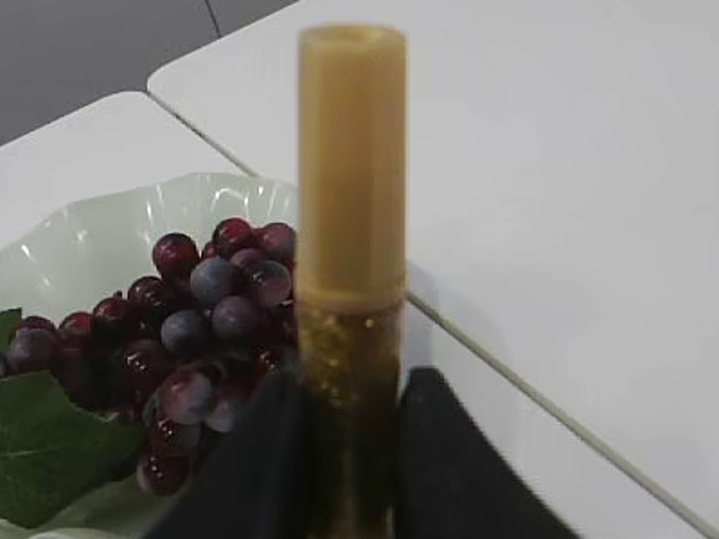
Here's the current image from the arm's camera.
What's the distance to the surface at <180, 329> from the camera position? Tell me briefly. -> Around 13.4 inches.
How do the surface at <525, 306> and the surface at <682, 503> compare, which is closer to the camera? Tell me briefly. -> The surface at <682, 503> is in front.
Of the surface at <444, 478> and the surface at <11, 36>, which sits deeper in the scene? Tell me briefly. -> The surface at <11, 36>, I'd say.
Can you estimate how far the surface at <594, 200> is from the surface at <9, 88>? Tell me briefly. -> approx 31.7 inches
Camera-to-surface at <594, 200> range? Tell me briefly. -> It's roughly 17.6 inches from the lens.
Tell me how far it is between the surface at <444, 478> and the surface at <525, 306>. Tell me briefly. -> Close to 12.4 inches.
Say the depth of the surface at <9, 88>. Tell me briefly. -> It's 40.5 inches away.
